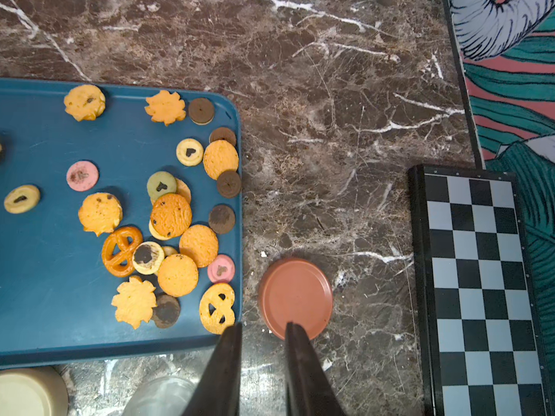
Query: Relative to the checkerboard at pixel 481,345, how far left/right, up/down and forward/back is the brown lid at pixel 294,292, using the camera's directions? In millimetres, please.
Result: left: 213 mm / up: 60 mm / back: 9 mm
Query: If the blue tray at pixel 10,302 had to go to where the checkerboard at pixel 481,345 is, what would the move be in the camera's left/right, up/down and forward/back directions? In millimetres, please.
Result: right: 495 mm / down: 62 mm / forward: 41 mm
